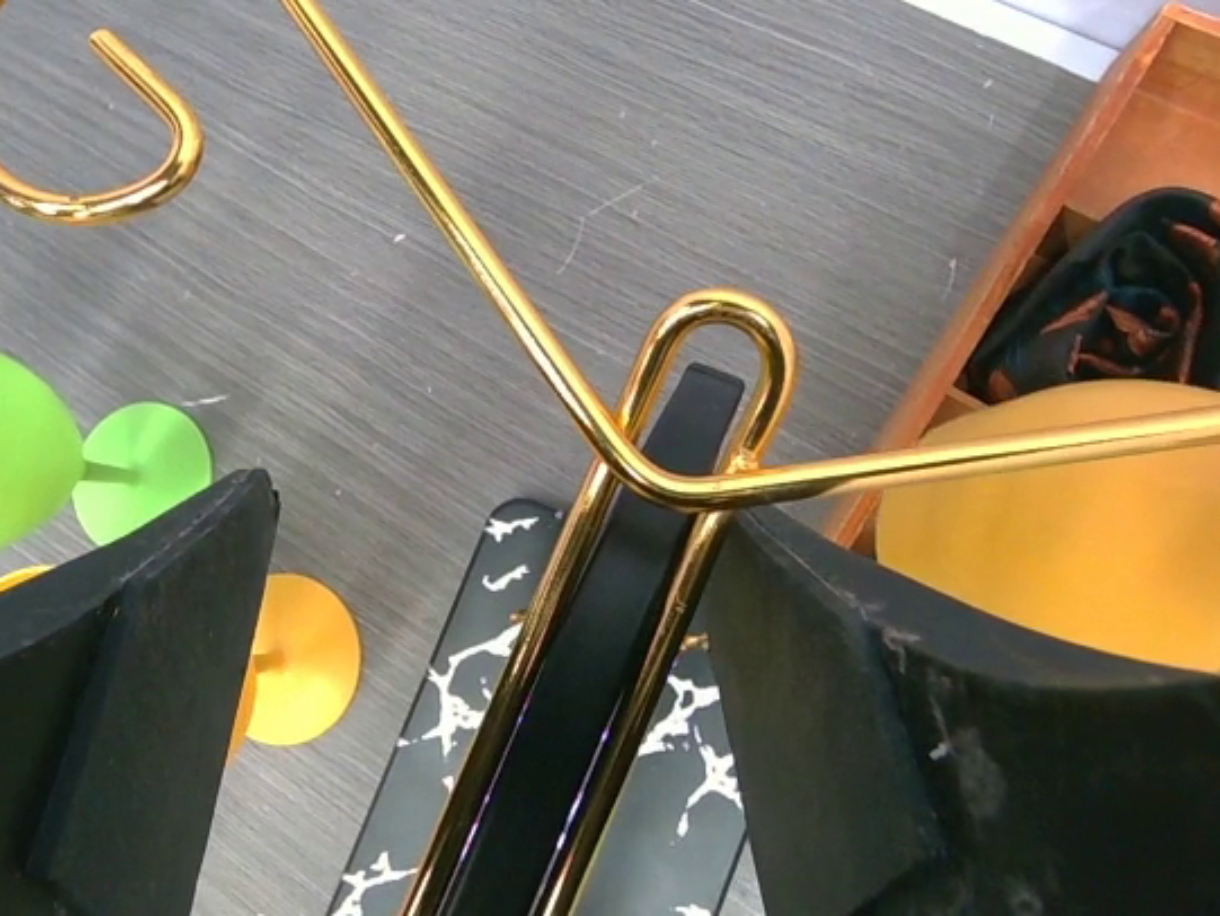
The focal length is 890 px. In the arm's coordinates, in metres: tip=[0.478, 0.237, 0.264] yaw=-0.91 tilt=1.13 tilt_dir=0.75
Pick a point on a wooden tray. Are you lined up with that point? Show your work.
Wooden tray: pixel (1151, 125)
Where the gripper would land if lowered straight down: (582, 564)
Gap right in the picture ~ 0.240 m
Gap up in the picture ~ 0.175 m
Picture right, in the arm's axes = (cos(yaw), sin(yaw)) = (cos(-0.91), sin(-0.91)) = (0.614, -0.790)
Picture up, in the arm's axes = (-sin(yaw), cos(yaw)) = (0.790, 0.614)
Move = gap right * picture right + gap up * picture up = 0.240 * (0.614, -0.790) + 0.175 * (0.790, 0.614) = (0.286, -0.082) m
Target = tip + move = (0.478, 0.237) + (0.286, -0.082) = (0.764, 0.155) m
Length of the move = sqrt(0.286**2 + (-0.082)**2) = 0.298 m
Lined up (within 0.02 m)? 0.298 >= 0.02, so no
